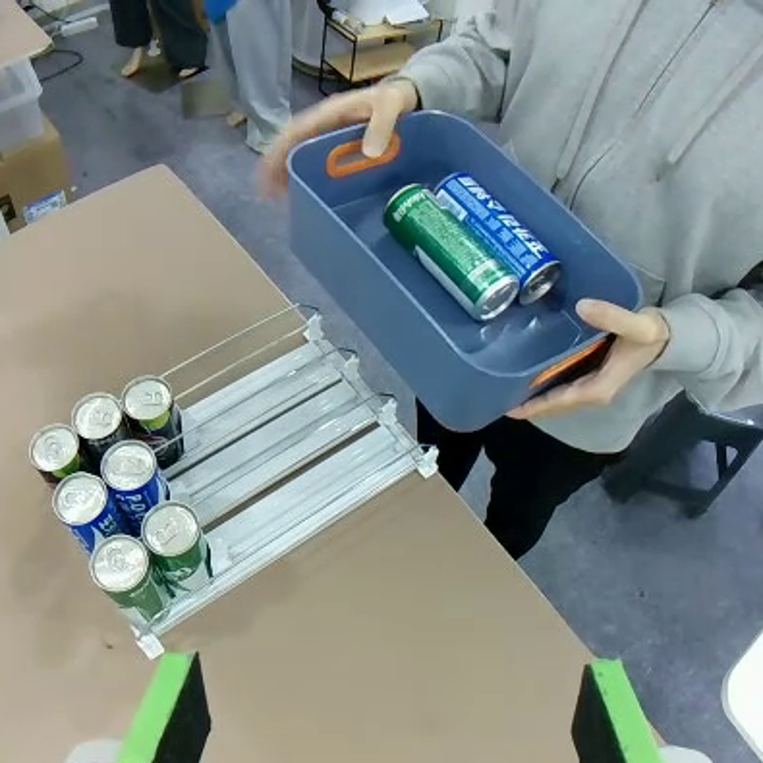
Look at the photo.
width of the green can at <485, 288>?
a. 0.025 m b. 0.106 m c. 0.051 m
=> c. 0.051 m
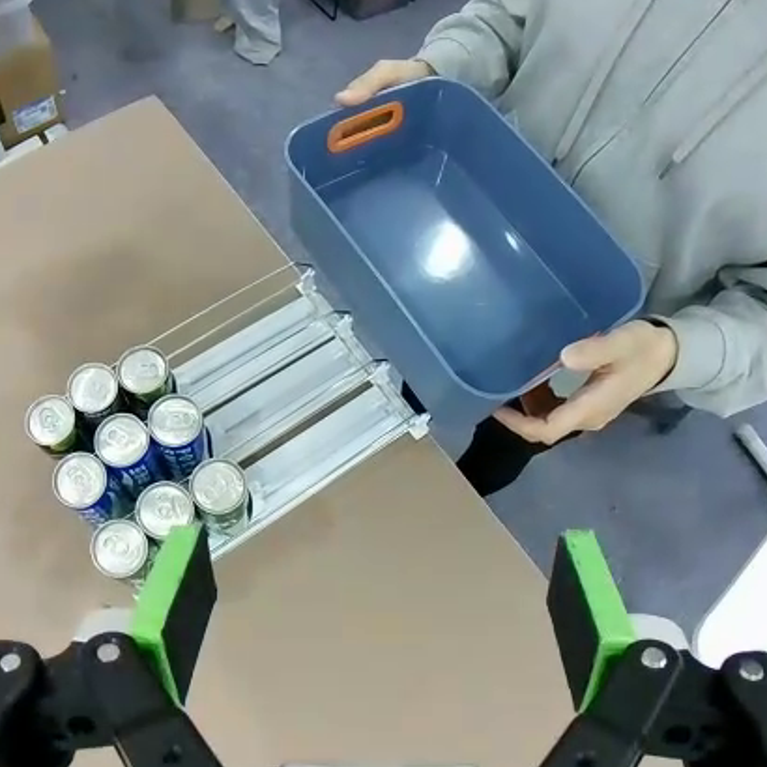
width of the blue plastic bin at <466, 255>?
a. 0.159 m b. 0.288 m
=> b. 0.288 m
